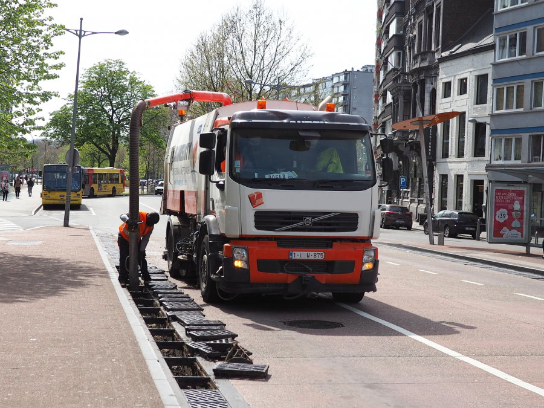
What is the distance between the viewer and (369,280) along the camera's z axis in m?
10.4

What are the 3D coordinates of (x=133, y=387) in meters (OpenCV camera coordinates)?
(-1.06, 1.40, 5.61)

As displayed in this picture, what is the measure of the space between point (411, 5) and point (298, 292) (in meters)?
49.3

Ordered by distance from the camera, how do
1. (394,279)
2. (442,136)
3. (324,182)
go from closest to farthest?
(324,182), (394,279), (442,136)

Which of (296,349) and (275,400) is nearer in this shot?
(275,400)

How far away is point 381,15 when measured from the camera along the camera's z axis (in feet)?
243

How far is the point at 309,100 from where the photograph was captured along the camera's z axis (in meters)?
46.3

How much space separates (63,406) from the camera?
198 inches

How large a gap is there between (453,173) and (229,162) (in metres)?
39.0

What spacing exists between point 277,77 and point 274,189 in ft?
120

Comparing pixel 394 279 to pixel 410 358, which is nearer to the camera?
pixel 410 358

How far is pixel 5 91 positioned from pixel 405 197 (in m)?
42.2

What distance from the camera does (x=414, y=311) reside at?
35.5 feet

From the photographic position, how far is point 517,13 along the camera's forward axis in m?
40.8

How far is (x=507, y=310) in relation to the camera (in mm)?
11541

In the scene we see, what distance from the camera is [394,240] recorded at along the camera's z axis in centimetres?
2997

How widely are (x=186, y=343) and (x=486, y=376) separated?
10.0 feet

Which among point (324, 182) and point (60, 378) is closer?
point (60, 378)

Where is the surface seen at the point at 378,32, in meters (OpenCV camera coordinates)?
(10.57, -17.12, 73.40)

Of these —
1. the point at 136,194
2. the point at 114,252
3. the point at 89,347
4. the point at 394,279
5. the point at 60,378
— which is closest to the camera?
the point at 60,378

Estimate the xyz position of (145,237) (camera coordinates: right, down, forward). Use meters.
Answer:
(-2.28, 0.60, 13.18)

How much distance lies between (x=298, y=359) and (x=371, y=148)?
4.04 metres

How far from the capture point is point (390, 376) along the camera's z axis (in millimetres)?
6772
